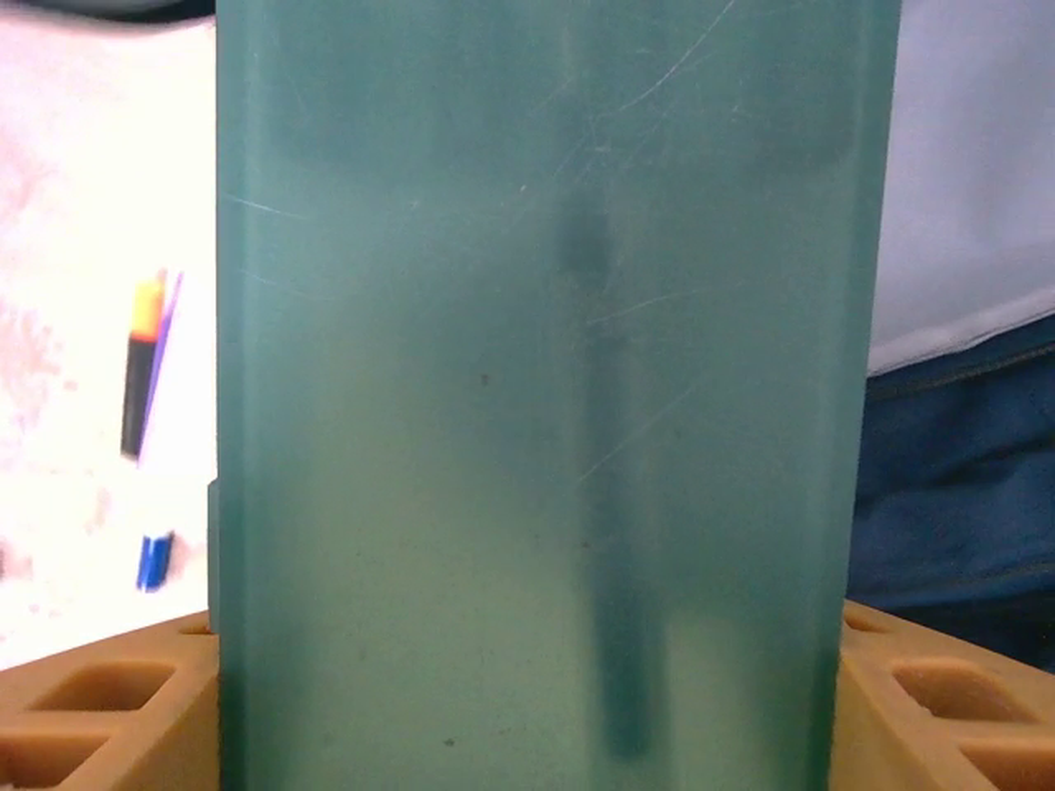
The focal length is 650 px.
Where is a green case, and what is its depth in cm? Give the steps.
Position in the image: (543, 363)
Endpoints: (218, 395), (862, 395)
Apparent size = 862 - 218 = 644 px
Real size ~ 6.5 cm
Depth = focal length * real size / apparent size = 650 * 6.5 / 644 = 6.6 cm
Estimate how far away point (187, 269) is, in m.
0.379
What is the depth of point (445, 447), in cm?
6.6
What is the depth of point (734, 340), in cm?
6.4
